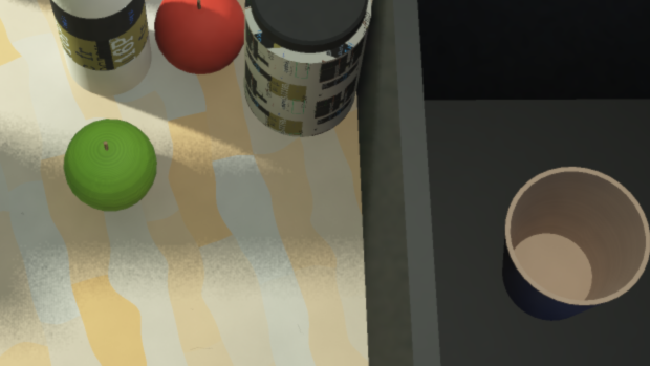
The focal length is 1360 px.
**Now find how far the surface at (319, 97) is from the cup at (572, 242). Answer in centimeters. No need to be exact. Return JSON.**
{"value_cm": 20}

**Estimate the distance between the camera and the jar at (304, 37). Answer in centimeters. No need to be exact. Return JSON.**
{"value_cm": 82}

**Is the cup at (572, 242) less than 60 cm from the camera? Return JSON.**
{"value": false}

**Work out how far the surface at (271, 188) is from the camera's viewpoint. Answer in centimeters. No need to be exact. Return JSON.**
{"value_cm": 93}

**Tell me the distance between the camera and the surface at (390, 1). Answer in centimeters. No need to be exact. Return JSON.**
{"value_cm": 75}

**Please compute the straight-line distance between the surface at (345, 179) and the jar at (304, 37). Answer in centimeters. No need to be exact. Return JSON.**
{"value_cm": 15}

